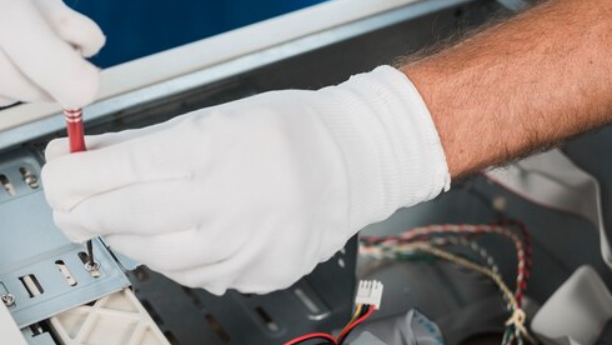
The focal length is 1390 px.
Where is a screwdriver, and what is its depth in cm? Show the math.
Position in the image: (74, 149)
Edges: (73, 109), (91, 268)
Size in the image = sqrt((91 - 73)^2 + (268 - 109)^2) = 160 px
Physical size: about 6.9 cm
Distance from the camera = focal length * physical size / size in the image = 1390 * 6.9 / 160 = 59.9 cm
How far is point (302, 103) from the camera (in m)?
0.620
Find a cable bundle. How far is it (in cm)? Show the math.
Position in the image: (486, 268)
Edges: (416, 228), (535, 343)
Size in the image = sqrt((535 - 416)^2 + (343 - 228)^2) = 165 px
Physical size: about 9.6 cm
Distance from the camera = focal length * physical size / size in the image = 1390 * 9.6 / 165 = 80.9 cm
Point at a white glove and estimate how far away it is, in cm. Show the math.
Position in the image: (252, 183)
Edges: (58, 220), (440, 145)
Size in the image = sqrt((440 - 58)^2 + (220 - 145)^2) = 389 px
Physical size: about 16.8 cm
Distance from the camera = focal length * physical size / size in the image = 1390 * 16.8 / 389 = 60.0 cm
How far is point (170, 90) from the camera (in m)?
0.744
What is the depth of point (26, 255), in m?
0.649
